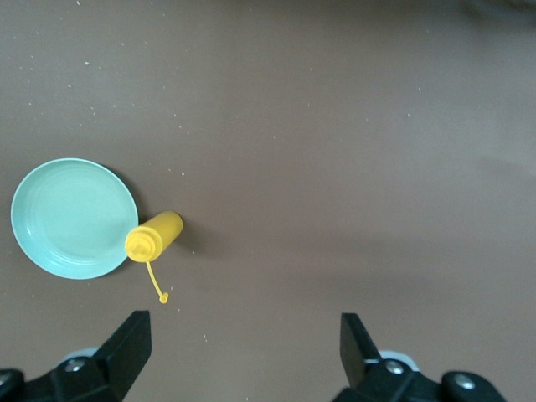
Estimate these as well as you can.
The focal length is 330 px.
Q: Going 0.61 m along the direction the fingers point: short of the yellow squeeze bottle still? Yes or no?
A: No.
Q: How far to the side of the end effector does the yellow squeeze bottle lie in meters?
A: Left 0.14 m.
